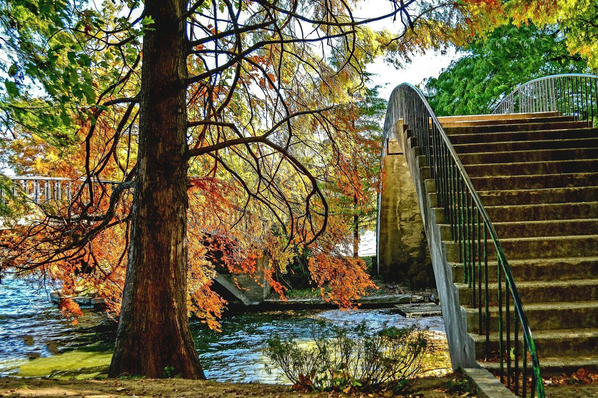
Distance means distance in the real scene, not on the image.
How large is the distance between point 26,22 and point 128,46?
2.05 metres

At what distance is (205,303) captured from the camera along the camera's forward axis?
981cm

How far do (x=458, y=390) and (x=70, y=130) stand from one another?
631 centimetres

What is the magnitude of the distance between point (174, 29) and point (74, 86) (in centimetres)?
214

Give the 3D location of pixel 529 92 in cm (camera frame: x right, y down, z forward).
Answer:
(666, -308, 1242)

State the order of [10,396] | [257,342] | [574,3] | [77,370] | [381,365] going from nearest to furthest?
[10,396] → [381,365] → [574,3] → [77,370] → [257,342]

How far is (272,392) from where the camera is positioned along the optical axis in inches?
169

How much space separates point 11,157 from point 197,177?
207 inches

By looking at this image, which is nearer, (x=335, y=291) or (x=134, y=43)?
(x=134, y=43)

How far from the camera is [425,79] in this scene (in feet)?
83.3

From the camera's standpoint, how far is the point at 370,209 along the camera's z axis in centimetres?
2019

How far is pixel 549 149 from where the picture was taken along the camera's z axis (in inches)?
268

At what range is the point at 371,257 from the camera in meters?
23.1

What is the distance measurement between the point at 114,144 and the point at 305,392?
151 inches

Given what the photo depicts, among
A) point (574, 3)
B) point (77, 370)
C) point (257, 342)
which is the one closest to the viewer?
point (574, 3)

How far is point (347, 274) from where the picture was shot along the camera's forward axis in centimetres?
856

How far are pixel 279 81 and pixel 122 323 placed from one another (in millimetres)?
3893

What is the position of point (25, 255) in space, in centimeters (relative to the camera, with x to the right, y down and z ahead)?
(-453, 94, 714)

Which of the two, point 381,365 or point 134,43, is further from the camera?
point 381,365

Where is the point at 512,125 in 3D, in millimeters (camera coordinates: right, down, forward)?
(3764, -1292, 7570)

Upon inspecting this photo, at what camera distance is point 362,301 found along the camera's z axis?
58.6 ft

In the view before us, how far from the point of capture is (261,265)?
18188 mm

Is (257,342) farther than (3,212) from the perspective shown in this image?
Yes
